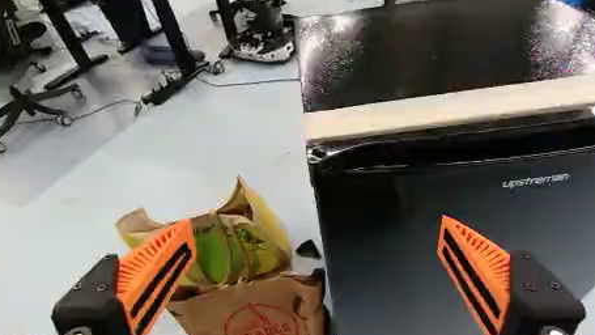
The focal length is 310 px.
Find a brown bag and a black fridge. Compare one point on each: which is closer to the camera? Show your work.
Brown bag: pixel (258, 329), depth ≈ 74.0 cm
Black fridge: pixel (564, 181), depth ≈ 33.2 cm
Comparison: 33.2 < 74.0
Closer: black fridge
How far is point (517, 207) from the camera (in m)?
0.35
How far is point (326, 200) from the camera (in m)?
0.33
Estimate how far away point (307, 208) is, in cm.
126.8
